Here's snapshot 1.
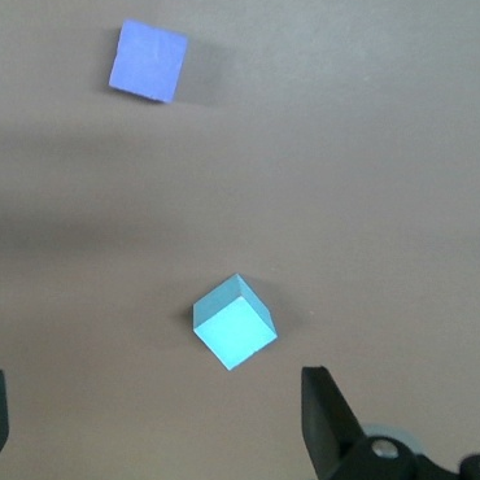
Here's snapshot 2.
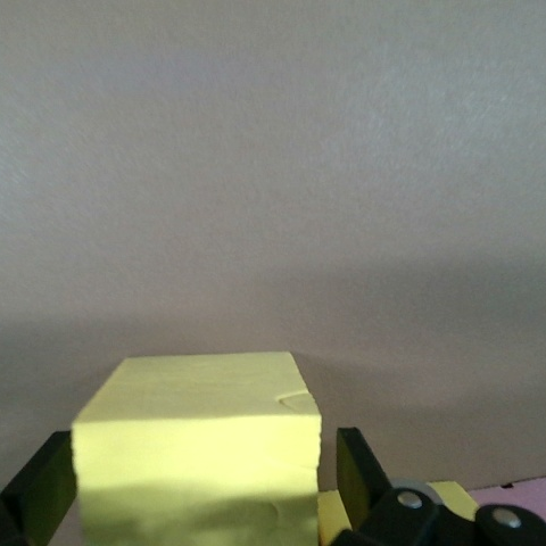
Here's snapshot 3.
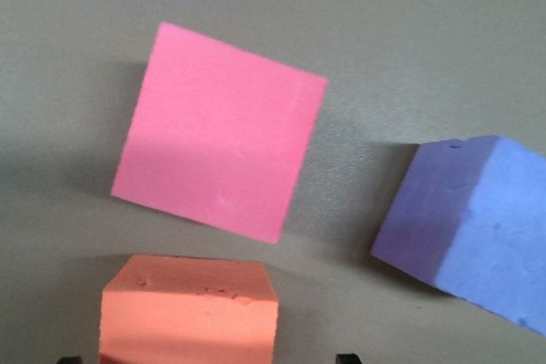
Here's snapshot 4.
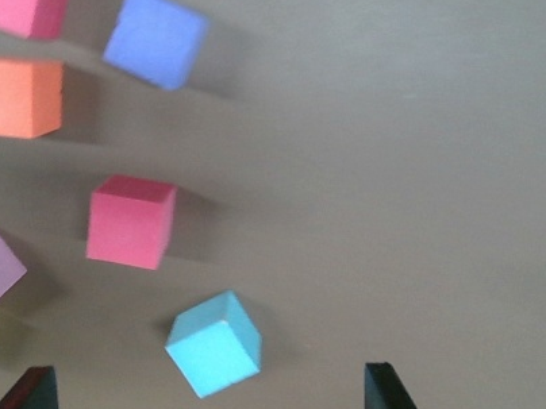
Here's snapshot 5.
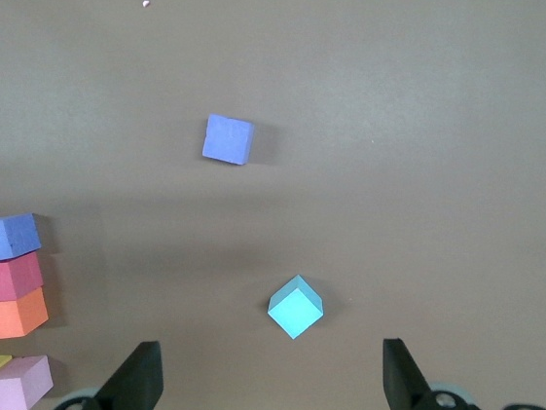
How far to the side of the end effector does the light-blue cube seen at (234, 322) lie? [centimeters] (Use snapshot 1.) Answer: It's 5.9 centimetres to the right.
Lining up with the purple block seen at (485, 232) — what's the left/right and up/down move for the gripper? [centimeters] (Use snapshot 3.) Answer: 10.0 centimetres to the right and 5.1 centimetres up to line up with the purple block seen at (485, 232).
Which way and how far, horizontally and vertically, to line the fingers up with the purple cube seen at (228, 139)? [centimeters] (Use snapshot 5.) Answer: 8.1 centimetres to the left and 10.9 centimetres up to line up with the purple cube seen at (228, 139).
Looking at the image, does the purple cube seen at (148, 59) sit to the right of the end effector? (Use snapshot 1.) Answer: no
